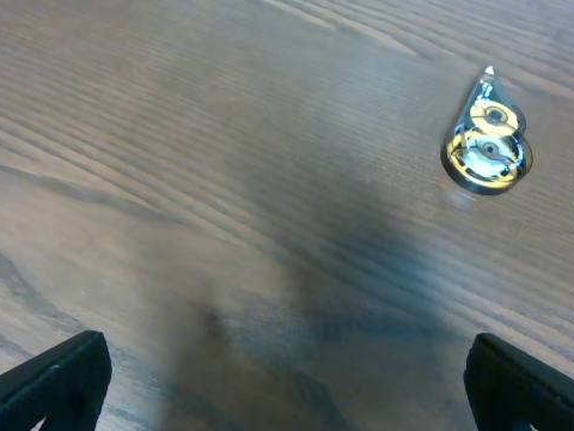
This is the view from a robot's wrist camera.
[INFO] distance from camera to the small teardrop-shaped correction-tape dispenser near (486,137): 0.223 metres
[INFO] camera-nearest of point (554,295) and point (543,44): Point (554,295)
[INFO] direct distance the small teardrop-shaped correction-tape dispenser near (486,137)–point (92,133): 0.227 metres
[INFO] viewer distance to point (565,246): 0.208 metres
